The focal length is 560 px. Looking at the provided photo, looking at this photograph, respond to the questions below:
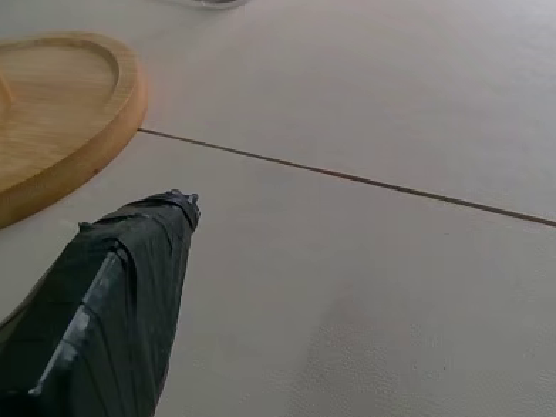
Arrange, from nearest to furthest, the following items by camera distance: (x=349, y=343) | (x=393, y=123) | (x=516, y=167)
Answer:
(x=349, y=343) < (x=516, y=167) < (x=393, y=123)

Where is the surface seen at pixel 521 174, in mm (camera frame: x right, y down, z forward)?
(77, -11, 170)

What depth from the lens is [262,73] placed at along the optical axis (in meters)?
0.243

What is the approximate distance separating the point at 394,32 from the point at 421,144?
8.4 cm

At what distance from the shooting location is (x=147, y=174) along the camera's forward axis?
0.205 meters

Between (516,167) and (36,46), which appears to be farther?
(36,46)

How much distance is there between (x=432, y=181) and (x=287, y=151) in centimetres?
5.3

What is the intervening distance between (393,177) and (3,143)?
5.72 inches

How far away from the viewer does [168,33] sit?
0.951ft

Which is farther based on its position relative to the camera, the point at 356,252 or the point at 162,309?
the point at 356,252

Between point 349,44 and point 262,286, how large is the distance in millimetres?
136

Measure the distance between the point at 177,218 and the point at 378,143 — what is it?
0.114 meters

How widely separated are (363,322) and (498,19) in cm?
17.0

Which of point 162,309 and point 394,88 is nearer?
point 162,309

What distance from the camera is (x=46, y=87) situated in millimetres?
240

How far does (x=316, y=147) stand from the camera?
199 mm

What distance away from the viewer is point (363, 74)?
0.745ft

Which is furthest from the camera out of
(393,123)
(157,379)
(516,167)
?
(393,123)

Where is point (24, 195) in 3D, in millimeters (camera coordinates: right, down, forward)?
(-83, -5, 190)

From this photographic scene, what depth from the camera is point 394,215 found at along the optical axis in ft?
0.552

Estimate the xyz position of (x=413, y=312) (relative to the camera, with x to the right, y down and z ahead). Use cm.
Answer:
(3.5, 2.6, 14.3)

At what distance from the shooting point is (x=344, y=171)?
186mm

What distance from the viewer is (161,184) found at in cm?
20.0
